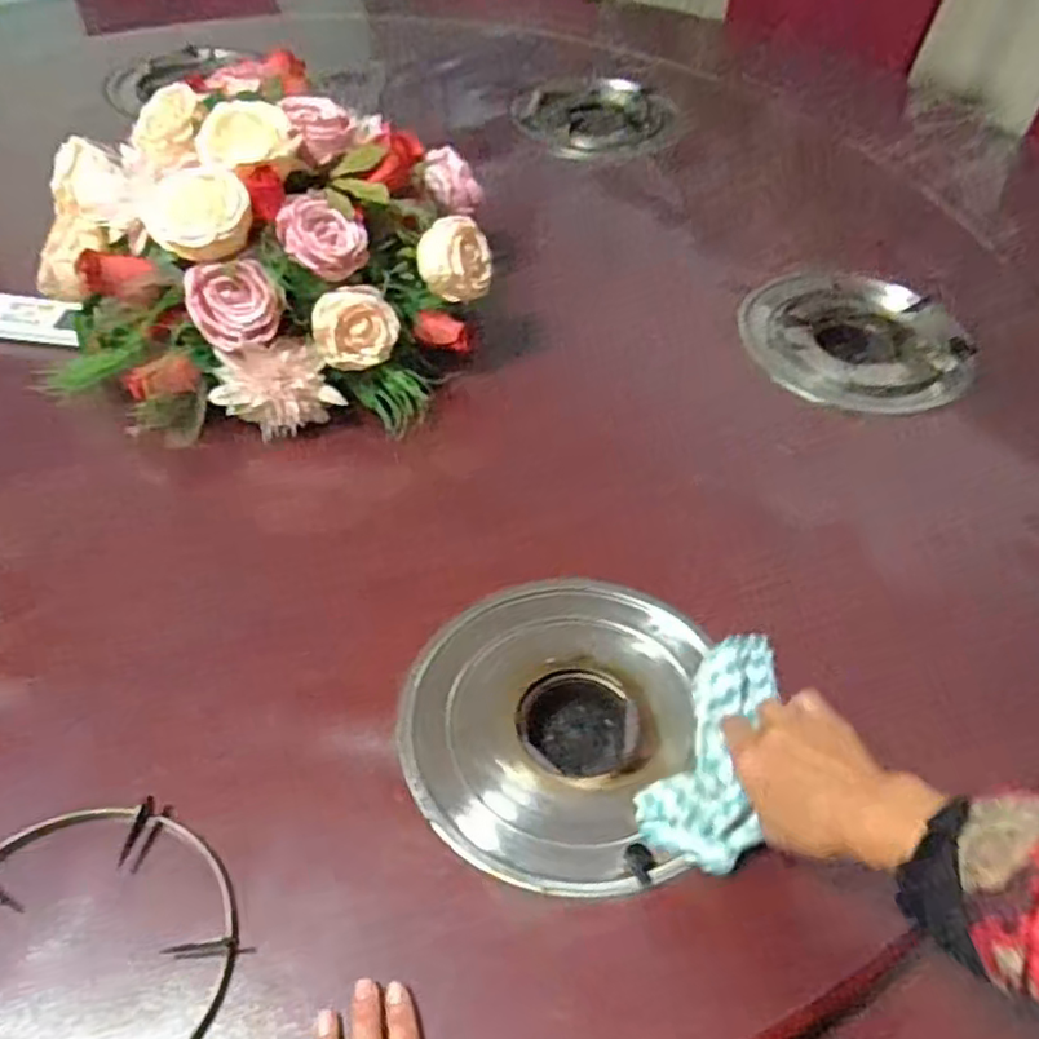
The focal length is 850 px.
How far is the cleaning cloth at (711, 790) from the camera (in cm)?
61.2
